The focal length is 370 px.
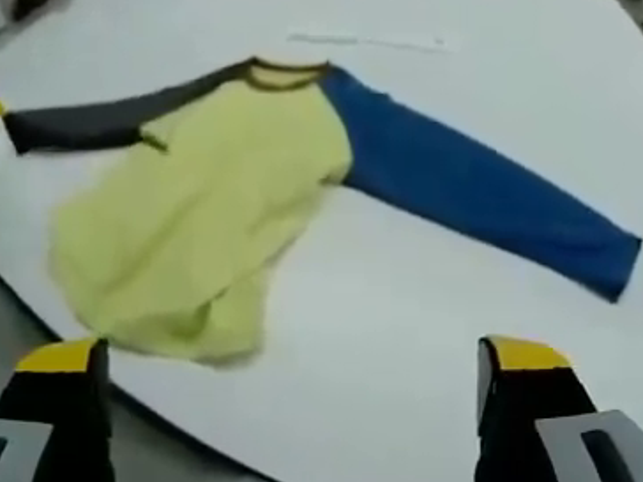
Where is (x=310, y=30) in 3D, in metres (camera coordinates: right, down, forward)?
(-0.016, -0.371, 0.593)

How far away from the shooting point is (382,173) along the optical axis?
36.9 cm

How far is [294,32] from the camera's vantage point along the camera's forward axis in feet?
1.946

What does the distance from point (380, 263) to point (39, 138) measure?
1.931 feet

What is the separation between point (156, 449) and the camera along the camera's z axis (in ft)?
0.802

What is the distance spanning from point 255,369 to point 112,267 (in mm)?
182

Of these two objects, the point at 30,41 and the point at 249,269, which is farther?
the point at 30,41

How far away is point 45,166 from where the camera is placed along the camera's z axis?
1.509ft

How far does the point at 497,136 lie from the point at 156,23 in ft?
2.708

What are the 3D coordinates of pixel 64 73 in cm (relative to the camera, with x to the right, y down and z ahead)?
(-61.3, -37.8, 67.3)

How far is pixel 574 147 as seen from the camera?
0.363 m

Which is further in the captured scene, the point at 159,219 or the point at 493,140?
the point at 493,140

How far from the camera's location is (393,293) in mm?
299

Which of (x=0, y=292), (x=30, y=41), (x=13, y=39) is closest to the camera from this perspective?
(x=0, y=292)

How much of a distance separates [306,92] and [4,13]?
5.855 meters

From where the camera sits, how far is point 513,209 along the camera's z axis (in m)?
0.325

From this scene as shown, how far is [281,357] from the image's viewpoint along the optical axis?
0.915 ft
